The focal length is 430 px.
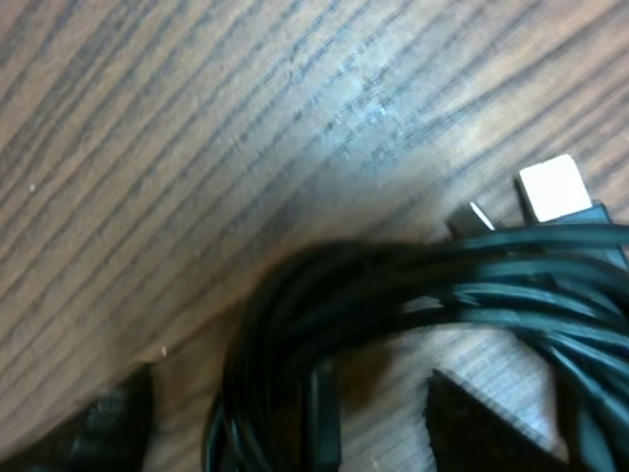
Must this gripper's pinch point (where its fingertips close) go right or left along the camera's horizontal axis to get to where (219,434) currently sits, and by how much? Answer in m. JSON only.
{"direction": "left", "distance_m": 0.021}

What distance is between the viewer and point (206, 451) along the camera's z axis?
115 mm

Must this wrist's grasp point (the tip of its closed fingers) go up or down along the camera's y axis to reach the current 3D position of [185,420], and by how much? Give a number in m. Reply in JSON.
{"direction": "down", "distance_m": 0.018}

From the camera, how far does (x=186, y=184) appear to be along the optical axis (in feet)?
0.371

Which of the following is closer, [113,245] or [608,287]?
[608,287]

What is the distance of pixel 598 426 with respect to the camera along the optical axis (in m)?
0.098

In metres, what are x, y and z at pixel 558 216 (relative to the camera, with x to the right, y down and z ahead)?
(0.060, -0.005, 0.106)

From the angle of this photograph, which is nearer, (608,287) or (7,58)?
(608,287)

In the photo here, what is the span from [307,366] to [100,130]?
0.084 m

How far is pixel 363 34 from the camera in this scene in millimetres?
108

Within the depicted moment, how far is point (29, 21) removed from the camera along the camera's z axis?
0.371 feet

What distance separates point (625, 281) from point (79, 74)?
14.3 cm

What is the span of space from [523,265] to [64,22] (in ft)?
0.432

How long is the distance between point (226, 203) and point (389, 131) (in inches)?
1.83

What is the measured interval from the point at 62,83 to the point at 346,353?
0.107 m

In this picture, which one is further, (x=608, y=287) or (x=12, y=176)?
(x=12, y=176)

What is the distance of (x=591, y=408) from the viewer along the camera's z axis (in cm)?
9.7

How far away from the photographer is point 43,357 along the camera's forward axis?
0.391ft

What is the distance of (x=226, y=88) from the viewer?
0.111 m

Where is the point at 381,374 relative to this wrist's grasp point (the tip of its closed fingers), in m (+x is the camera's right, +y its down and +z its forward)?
(0.023, 0.003, 0.018)

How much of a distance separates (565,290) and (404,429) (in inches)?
2.12

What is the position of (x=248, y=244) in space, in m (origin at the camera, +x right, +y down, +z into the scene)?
(-0.018, 0.002, 0.113)

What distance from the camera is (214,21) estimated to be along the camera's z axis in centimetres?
11.0

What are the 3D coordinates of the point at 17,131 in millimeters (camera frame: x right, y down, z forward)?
(-83, -29, 115)

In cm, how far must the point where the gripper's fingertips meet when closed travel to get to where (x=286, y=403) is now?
1.3
